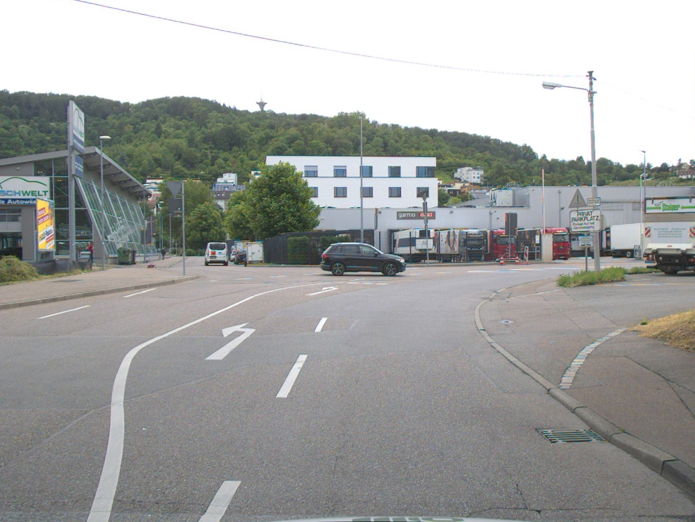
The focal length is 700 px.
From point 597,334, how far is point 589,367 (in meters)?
3.60

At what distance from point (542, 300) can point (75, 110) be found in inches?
1347

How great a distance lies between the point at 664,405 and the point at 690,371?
1691 mm

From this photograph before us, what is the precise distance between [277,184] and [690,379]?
56.5 meters

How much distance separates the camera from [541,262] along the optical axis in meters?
54.2

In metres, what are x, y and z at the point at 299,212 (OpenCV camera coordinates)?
(-4.22, -4.07, 62.25)

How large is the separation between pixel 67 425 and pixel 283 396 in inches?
84.3

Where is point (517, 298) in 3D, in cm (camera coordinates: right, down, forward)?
(555, 115, 2272)

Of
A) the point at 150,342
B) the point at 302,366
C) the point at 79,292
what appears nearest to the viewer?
the point at 302,366

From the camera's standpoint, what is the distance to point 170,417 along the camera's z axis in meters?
6.41

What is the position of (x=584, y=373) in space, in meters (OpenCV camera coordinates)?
(2.94, 1.32, 8.63)

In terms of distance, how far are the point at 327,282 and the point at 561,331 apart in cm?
1928

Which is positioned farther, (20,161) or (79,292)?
(20,161)

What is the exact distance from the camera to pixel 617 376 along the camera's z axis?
8315 millimetres

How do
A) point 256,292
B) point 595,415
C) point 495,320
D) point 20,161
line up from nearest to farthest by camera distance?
point 595,415 < point 495,320 < point 256,292 < point 20,161

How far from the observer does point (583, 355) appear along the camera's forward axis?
32.8 feet

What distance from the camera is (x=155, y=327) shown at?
1411cm

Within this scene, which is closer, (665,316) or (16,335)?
(16,335)

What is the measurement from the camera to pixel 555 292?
2426cm

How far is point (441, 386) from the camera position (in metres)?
8.14

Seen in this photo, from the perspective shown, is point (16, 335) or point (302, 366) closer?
point (302, 366)

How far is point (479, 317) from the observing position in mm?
16101

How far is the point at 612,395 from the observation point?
287 inches
